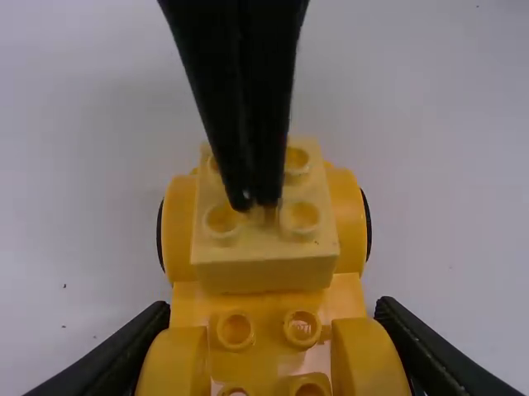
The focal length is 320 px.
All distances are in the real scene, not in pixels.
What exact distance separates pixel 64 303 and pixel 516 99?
210 millimetres

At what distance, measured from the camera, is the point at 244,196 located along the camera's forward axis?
6.4 cm

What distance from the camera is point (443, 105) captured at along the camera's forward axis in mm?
153

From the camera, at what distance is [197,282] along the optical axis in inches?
3.38

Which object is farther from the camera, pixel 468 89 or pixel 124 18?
pixel 124 18

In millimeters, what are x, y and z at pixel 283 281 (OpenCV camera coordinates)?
(3, 19, 76)

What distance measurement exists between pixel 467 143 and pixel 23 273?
0.591ft

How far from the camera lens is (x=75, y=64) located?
0.170 meters

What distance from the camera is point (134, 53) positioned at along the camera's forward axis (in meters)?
0.174

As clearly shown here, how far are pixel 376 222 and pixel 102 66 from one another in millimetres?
158

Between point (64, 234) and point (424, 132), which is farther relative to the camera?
point (424, 132)

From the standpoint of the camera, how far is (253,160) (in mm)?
57

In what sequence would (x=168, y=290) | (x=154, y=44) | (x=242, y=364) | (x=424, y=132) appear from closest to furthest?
1. (x=242, y=364)
2. (x=168, y=290)
3. (x=424, y=132)
4. (x=154, y=44)

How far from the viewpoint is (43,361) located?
0.094 m

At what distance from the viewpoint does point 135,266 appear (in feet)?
0.362

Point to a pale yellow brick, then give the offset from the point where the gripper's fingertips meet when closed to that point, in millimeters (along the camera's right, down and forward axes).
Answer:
[264,257], offset (-2, -23, -27)

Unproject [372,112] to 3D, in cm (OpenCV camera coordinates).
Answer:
(4.7, -4.1, 15.0)

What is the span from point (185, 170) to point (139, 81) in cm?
6.5
